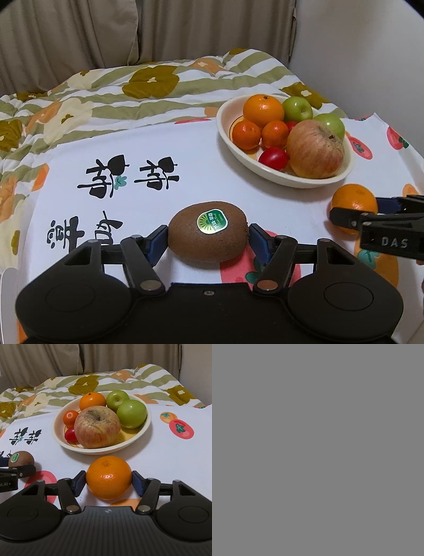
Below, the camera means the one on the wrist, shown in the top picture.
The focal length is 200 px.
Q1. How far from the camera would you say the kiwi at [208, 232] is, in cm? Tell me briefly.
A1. From the lens, the kiwi at [208, 232] is about 13.3 cm away.

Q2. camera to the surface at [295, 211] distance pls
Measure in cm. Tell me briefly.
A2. The surface at [295, 211] has a depth from the camera of 20.2 cm.

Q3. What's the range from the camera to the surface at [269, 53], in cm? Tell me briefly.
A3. The distance from the camera to the surface at [269, 53] is 116.9 cm.

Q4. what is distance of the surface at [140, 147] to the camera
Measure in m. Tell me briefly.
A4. Looking through the camera, the surface at [140, 147] is about 0.262 m away.

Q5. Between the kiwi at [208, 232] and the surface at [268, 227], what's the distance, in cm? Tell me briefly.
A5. Straight-line distance, the kiwi at [208, 232] to the surface at [268, 227]: 8.4 cm.

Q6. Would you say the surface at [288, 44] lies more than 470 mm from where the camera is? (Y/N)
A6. Y

